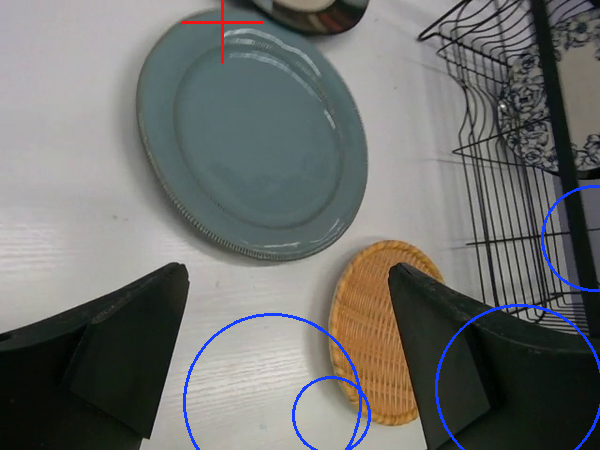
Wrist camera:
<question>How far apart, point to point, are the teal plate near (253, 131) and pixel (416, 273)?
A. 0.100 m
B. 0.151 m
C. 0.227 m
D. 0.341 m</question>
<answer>C. 0.227 m</answer>
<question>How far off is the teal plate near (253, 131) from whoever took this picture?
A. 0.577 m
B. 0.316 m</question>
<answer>B. 0.316 m</answer>
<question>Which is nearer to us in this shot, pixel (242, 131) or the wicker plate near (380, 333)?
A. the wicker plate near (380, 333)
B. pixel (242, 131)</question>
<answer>B. pixel (242, 131)</answer>
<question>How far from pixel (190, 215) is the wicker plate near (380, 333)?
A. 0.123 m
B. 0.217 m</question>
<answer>B. 0.217 m</answer>
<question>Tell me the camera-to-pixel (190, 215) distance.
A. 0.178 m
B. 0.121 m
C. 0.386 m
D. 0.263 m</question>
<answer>D. 0.263 m</answer>
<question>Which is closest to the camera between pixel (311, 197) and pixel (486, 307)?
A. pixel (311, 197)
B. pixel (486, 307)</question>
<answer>B. pixel (486, 307)</answer>
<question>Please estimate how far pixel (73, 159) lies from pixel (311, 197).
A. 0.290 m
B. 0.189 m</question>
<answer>B. 0.189 m</answer>
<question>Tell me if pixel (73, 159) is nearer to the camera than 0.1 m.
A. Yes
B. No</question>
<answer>B. No</answer>
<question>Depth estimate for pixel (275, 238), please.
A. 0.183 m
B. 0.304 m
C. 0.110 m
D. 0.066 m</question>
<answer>B. 0.304 m</answer>
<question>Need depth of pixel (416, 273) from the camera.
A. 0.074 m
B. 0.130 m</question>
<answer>B. 0.130 m</answer>
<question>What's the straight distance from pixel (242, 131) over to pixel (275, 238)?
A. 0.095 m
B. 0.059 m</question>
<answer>A. 0.095 m</answer>
